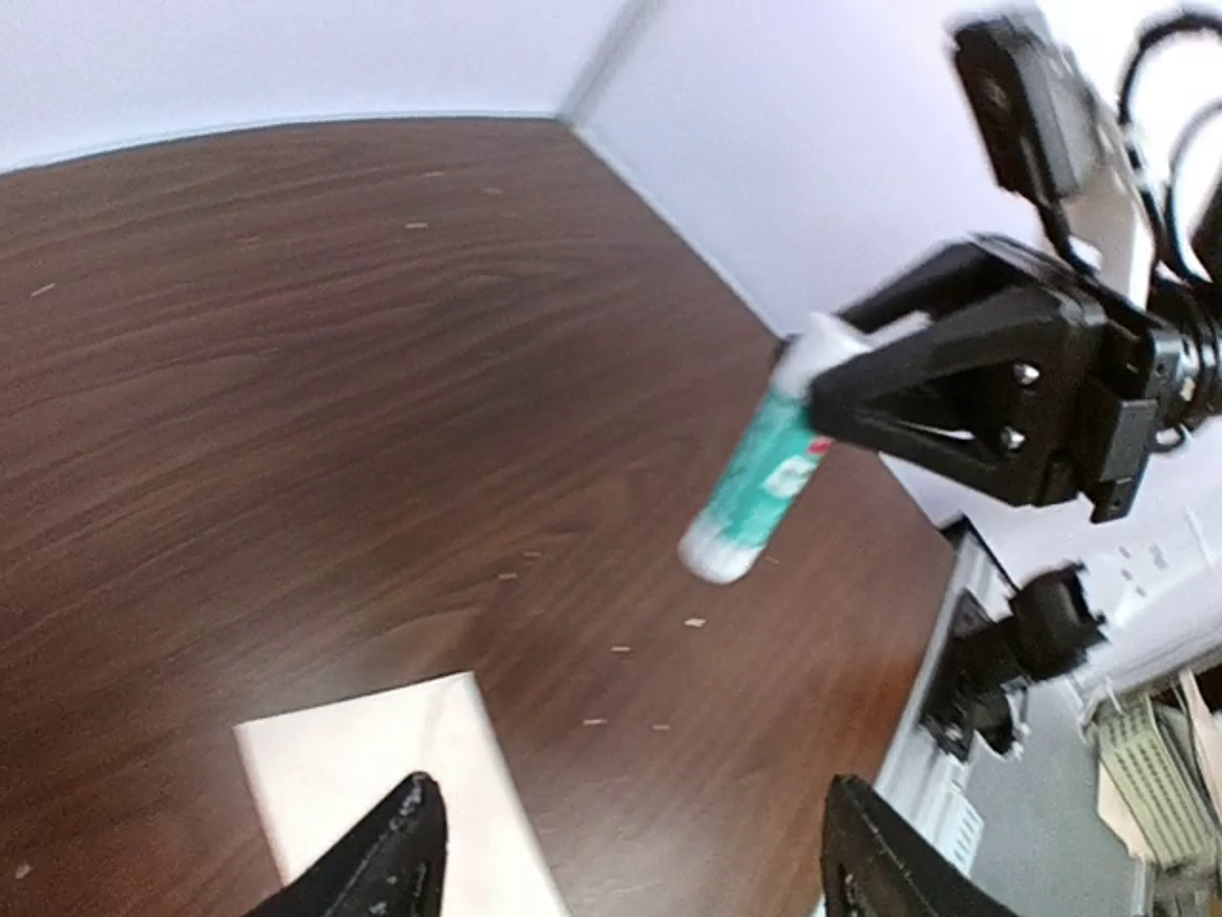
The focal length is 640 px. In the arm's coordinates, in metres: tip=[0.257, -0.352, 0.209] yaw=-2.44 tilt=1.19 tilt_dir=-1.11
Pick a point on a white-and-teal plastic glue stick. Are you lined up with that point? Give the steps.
White-and-teal plastic glue stick: at (778, 453)
Where the gripper would land, going straight down: (390, 864)
Gap right in the picture ≈ 0.048 m
Gap up in the picture ≈ 0.102 m
Picture right, in the arm's axes = (cos(yaw), sin(yaw)) = (cos(-2.44), sin(-2.44)) = (-0.764, -0.645)
Picture up, in the arm's axes = (-sin(yaw), cos(yaw)) = (0.645, -0.764)
Move = gap right × picture right + gap up × picture up = 0.048 × (-0.764, -0.645) + 0.102 × (0.645, -0.764) = (0.029, -0.109) m
Target = tip + move = (0.257, -0.352) + (0.029, -0.109) = (0.286, -0.461) m
Length of the move = √(0.029² + (-0.109)²) = 0.113 m
Lined up (within 0.02 m)? 0.113 ≥ 0.02, so no
